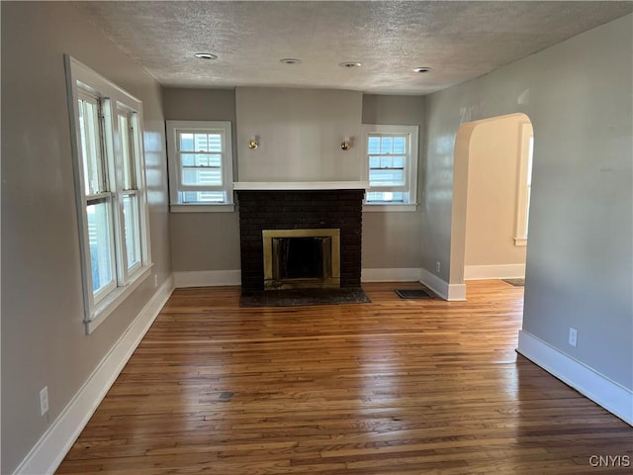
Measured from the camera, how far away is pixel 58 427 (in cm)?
219

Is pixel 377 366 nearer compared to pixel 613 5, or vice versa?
pixel 613 5

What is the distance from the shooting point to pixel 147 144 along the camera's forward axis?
4199 millimetres

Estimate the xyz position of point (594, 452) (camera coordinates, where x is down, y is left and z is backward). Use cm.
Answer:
(112, -145, -229)

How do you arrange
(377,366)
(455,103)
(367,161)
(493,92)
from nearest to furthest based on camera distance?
(377,366) → (493,92) → (455,103) → (367,161)

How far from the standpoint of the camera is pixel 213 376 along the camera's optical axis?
3.13 meters

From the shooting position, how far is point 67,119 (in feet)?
7.65

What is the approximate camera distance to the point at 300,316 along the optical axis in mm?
4461

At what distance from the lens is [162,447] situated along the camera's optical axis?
2.31 meters

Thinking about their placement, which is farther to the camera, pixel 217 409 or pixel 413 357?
pixel 413 357

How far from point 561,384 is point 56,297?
125 inches

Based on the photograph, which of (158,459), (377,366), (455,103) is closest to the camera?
(158,459)

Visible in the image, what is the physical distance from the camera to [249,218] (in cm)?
518

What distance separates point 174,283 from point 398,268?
9.47 feet

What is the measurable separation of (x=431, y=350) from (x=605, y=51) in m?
2.40

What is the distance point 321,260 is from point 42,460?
12.3 ft

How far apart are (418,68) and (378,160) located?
1.85 m

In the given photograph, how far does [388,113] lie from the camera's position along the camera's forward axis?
18.1 feet

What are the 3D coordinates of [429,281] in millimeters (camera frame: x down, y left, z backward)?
(555, -1428, -5523)

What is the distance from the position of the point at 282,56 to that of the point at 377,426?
276 centimetres

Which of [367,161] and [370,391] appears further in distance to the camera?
[367,161]

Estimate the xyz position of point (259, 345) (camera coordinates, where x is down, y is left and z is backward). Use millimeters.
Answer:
(912, 479, -3689)

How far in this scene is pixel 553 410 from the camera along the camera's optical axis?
8.86ft
